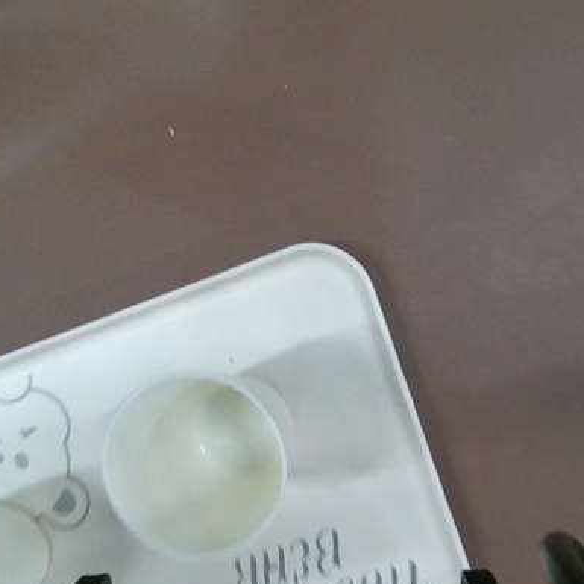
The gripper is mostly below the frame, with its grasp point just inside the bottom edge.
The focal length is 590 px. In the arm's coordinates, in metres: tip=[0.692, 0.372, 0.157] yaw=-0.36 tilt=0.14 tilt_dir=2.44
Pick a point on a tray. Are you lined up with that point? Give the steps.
Tray: at (352, 326)
Where the gripper would land: (339, 458)
Offset right in the image ~ 0.008 m
Offset up in the image ~ 0.069 m
Image right, in the arm's axes = (cos(yaw), sin(yaw)) = (cos(-0.36), sin(-0.36)) = (0.936, -0.352)
Image up, in the arm's axes = (-sin(yaw), cos(yaw)) = (0.352, 0.936)
Move = offset right * image right + offset up * image up = 0.008 * (0.936, -0.352) + 0.069 * (0.352, 0.936) = (0.032, 0.062) m
New position = tip + move = (0.692, 0.372) + (0.032, 0.062) = (0.724, 0.434) m
Distance to move = sqrt(0.032**2 + 0.062**2) = 0.070 m
Lined up (within 0.02 m)? 0.070 >= 0.02, so no
